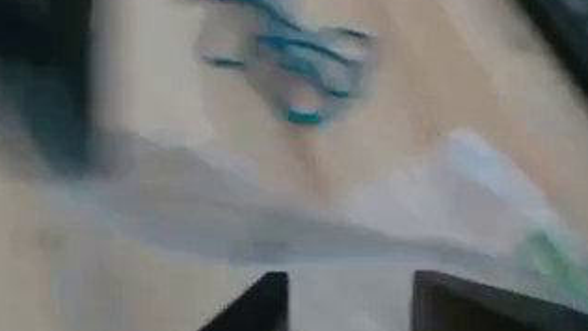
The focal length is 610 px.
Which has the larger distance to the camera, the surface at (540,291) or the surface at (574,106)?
Between the surface at (540,291) and the surface at (574,106), the more distant from the lens is the surface at (574,106).
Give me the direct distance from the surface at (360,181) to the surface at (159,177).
The estimated distance from the surface at (159,177) to the surface at (360,181) is 10.6 centimetres.
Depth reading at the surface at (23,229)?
The z-distance from the camera to the surface at (23,229) is 29.0 centimetres.
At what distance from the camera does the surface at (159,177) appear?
The surface at (159,177) is at a depth of 31.4 centimetres.
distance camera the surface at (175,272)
The camera is separated from the surface at (175,272) by 28.5 centimetres.
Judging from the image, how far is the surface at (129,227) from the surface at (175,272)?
Straight-line distance, the surface at (129,227) to the surface at (175,272): 3.4 centimetres.
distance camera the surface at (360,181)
The surface at (360,181) appears at a camera distance of 32.5 centimetres.
